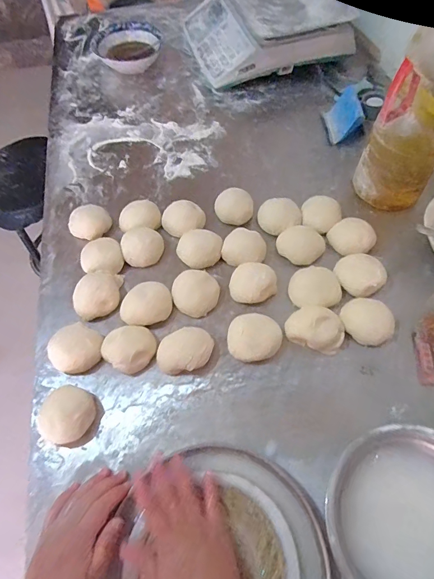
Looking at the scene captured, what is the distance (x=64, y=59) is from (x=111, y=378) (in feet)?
2.883

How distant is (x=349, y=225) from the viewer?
60.4cm

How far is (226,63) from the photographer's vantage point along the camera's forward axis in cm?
85.1

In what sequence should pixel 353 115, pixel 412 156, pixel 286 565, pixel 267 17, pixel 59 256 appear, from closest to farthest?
pixel 286 565 < pixel 412 156 < pixel 59 256 < pixel 353 115 < pixel 267 17

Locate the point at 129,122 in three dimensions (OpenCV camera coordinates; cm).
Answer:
(-19.8, -38.0, 82.6)

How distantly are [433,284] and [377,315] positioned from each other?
0.131m

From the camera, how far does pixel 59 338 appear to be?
0.527 metres

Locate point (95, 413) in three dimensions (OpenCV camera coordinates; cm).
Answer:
(-16.3, 16.6, 48.7)

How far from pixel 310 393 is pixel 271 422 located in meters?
0.069

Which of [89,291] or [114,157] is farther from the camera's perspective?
[114,157]

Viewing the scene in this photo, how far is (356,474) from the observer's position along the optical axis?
41.5 cm

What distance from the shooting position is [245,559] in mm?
401

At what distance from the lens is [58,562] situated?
1.232 ft

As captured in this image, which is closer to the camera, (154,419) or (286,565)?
(286,565)

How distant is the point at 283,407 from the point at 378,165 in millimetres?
416

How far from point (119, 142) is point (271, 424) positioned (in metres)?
0.647

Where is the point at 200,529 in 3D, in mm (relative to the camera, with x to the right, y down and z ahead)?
(-17, 253, 385)

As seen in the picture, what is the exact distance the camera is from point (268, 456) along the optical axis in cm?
46.1

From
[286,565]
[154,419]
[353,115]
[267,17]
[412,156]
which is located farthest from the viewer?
[267,17]

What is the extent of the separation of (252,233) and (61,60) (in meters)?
0.762

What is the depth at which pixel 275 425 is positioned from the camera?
48.2 centimetres

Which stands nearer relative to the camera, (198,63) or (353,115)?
(353,115)

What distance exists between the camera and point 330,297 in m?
0.551
